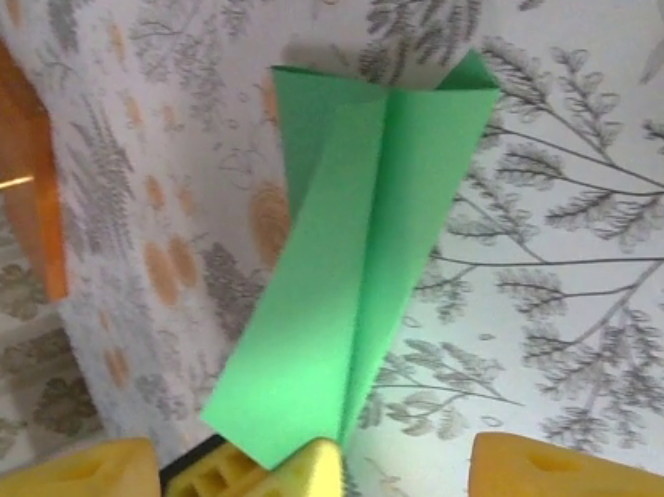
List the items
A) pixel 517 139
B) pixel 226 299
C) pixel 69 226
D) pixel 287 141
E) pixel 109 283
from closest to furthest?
pixel 517 139
pixel 287 141
pixel 226 299
pixel 109 283
pixel 69 226

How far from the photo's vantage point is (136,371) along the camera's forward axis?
0.48 metres

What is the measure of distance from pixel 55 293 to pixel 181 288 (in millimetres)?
288

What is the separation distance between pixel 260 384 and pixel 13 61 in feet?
1.34

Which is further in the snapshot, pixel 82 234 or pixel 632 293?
pixel 82 234

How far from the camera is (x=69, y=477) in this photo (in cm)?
7.7

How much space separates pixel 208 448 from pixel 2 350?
0.56 meters

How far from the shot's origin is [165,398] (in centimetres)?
43.7

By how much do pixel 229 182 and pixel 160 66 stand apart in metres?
0.07

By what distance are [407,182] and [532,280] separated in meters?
0.04

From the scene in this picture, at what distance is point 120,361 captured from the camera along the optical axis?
511mm

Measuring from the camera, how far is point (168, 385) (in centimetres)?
42.4

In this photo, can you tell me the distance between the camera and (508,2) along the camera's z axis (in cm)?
13.3

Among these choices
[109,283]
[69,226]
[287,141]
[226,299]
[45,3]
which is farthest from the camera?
[69,226]

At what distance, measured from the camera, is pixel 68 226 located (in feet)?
1.65

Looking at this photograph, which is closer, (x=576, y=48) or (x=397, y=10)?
(x=576, y=48)

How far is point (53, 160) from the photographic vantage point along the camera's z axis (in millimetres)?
469

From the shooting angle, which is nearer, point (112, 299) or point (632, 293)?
point (632, 293)

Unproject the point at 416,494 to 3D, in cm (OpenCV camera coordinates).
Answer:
(3.0, 8.7, 22.5)

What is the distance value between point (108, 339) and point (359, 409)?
1.168 ft

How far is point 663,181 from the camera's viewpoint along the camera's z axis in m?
0.12

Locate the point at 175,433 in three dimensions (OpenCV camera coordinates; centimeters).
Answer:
(-11.3, 13.3, 44.7)

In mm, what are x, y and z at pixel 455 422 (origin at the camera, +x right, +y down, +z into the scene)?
(38, 54, 195)
